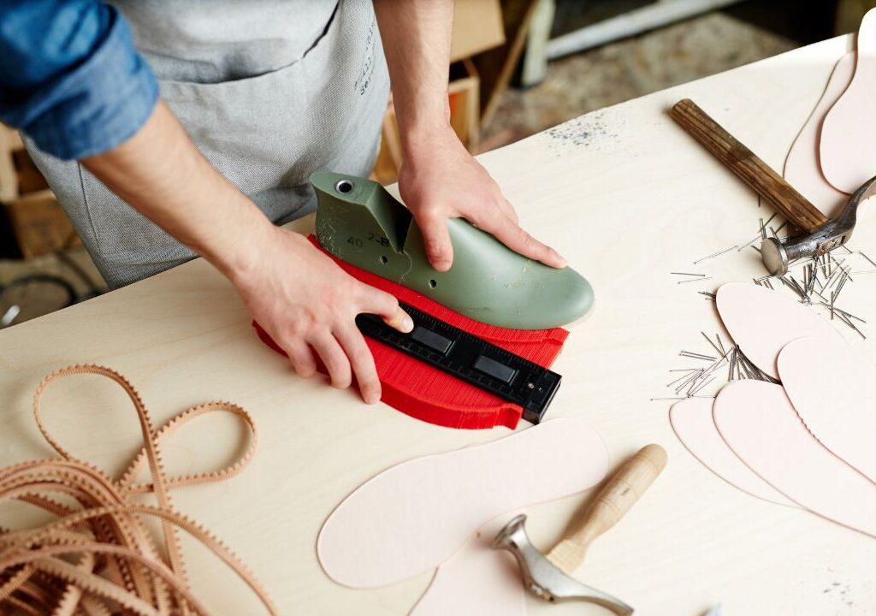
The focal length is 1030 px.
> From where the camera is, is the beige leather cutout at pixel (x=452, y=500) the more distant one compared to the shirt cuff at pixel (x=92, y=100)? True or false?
True.
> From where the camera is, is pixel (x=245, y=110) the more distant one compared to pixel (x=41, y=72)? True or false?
True.
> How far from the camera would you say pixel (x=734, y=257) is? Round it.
Around 99 centimeters.
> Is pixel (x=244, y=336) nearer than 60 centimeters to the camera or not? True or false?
False.
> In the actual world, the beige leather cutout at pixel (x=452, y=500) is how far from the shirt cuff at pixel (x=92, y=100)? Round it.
Around 41 centimeters.
